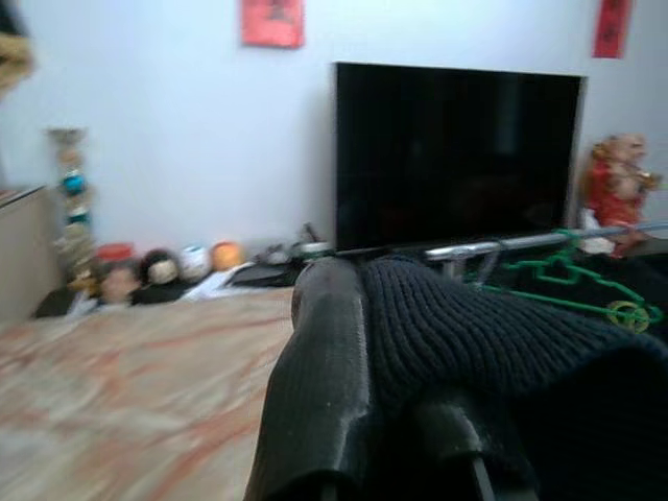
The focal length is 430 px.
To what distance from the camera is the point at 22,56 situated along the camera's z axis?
3.410 feet

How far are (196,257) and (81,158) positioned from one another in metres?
0.41

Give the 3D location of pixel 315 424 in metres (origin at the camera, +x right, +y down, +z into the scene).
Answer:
(-0.004, 0.029, 0.071)

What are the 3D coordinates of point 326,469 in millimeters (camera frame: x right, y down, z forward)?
(-2, 34, 64)

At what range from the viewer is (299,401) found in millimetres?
76

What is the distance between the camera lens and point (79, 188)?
1.15 metres

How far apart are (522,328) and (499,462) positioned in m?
0.02

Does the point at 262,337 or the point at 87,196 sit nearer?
the point at 262,337

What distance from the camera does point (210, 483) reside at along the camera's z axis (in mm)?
393

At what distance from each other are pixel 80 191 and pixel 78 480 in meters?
0.96

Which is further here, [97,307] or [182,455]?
[97,307]

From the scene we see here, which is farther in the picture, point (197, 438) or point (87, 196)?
point (87, 196)

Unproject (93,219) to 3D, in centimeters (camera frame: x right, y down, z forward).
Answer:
(-69.4, -8.5, 119.3)

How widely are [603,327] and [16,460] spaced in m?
0.55

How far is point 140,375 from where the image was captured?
581 millimetres

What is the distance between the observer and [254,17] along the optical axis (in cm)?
117.1

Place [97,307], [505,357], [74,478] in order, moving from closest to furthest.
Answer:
[505,357]
[74,478]
[97,307]

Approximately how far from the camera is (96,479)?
0.40 metres

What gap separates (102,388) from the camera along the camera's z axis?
54.8 centimetres

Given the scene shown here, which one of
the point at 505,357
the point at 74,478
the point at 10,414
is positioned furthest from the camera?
the point at 10,414

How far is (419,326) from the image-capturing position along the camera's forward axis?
2.62 inches

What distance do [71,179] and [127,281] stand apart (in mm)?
313

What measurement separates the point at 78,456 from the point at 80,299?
0.78 m
